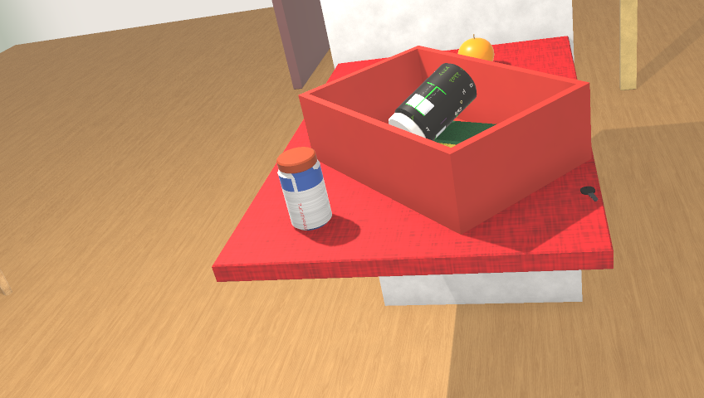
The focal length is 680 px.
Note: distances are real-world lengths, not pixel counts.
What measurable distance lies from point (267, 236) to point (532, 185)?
38.4 centimetres

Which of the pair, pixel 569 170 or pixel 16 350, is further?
pixel 16 350

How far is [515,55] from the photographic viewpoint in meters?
1.448

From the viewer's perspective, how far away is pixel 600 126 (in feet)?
8.911

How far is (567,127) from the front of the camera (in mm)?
955

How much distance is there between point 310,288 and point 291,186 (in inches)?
48.41

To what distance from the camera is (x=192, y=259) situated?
243.3cm

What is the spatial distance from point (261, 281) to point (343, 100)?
117.3 cm

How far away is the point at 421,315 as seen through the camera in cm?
192.7

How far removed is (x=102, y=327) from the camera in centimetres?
217.5

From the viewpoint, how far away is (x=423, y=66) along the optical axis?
4.060 ft

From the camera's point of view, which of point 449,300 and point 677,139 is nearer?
point 449,300

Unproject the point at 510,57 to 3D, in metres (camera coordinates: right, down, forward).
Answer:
(0.336, -0.299, 1.444)

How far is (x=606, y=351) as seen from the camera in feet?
5.502

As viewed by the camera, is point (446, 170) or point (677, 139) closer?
point (446, 170)

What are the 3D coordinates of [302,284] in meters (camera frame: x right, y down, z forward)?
(-0.157, 0.273, 2.166)

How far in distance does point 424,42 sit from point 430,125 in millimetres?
595
